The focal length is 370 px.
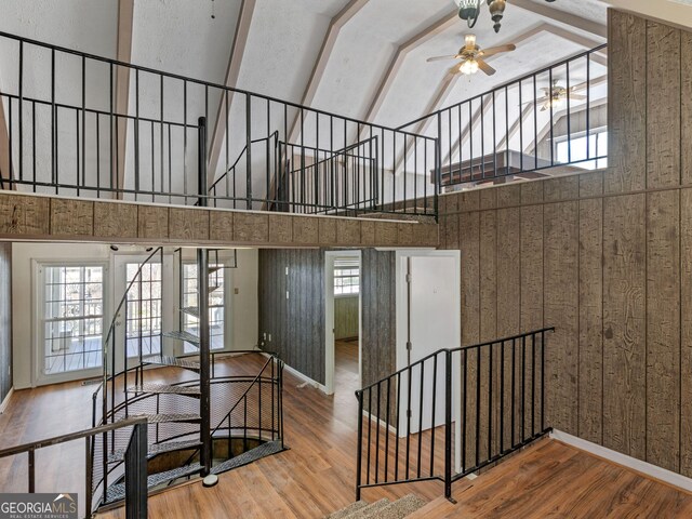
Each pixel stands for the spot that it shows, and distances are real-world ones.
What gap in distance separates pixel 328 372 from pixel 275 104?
4148 millimetres

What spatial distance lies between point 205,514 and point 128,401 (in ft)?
5.08

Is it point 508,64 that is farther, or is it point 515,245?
point 508,64

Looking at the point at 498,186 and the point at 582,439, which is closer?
the point at 582,439

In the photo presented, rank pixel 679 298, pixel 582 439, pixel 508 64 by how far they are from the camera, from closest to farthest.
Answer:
pixel 679 298 < pixel 582 439 < pixel 508 64

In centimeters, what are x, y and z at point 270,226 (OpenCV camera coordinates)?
(-53, -23, 265)

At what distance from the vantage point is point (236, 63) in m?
4.69

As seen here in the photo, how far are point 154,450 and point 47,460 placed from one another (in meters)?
1.27

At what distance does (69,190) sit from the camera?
19.4 feet

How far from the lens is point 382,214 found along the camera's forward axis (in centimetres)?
403

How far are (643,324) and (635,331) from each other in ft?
0.23

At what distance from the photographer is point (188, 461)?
4.14 metres

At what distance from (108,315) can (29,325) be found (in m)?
1.08

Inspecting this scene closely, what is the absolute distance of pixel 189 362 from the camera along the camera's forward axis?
3.72 metres

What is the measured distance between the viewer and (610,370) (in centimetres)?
259

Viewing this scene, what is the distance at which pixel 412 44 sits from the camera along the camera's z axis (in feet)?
17.2

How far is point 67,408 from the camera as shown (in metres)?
5.34

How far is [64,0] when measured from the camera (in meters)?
3.77

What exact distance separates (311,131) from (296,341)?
365cm

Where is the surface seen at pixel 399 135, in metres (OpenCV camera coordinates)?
(1.03, -2.38, 7.19)

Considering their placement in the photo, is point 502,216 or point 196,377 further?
point 196,377

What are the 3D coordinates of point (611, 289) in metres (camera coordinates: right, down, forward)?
(1.84, 0.21, 2.58)

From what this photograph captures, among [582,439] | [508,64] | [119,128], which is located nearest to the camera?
[582,439]
